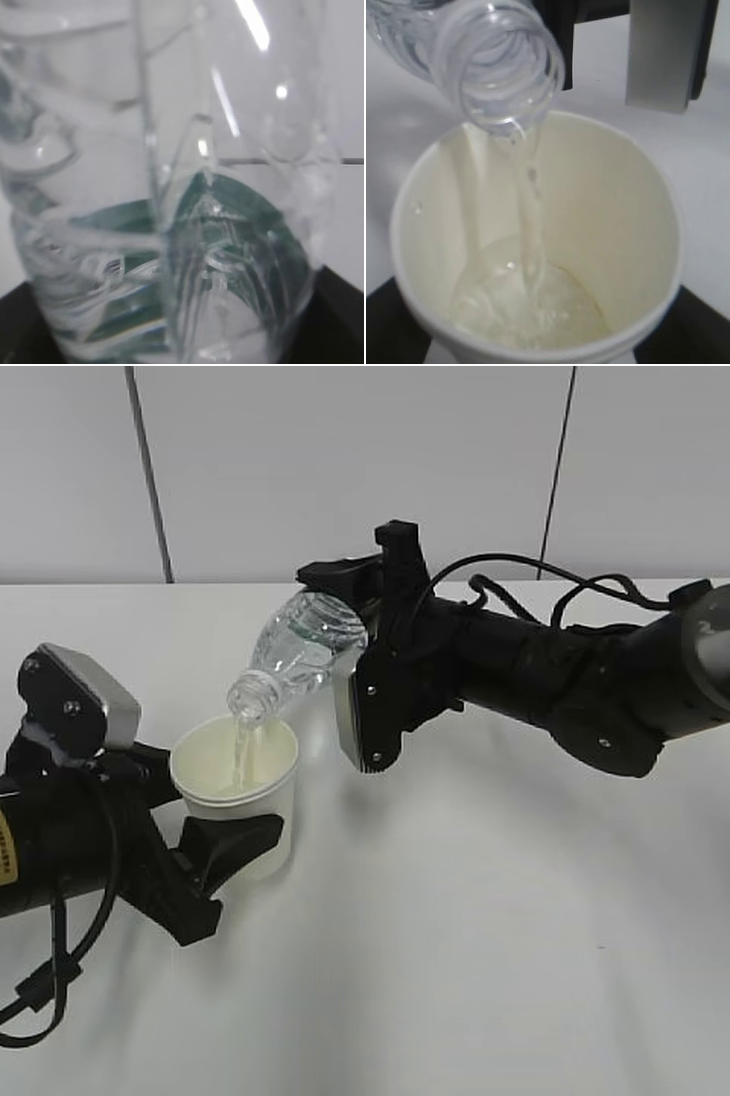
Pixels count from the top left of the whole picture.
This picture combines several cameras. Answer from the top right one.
Prompt: distance from camera to pixel <722, 31>?
[A] 65.7 cm [B] 44.4 cm
Response: B

Prompt: distance from camera to the cup at <606, 197>?
[A] 12.6 cm [B] 26.4 cm [C] 55.6 cm [D] 6.0 cm
Response: A

Prompt: distance from camera to pixel <714, 206>?
[A] 13.3 cm [B] 23.9 cm
Response: B

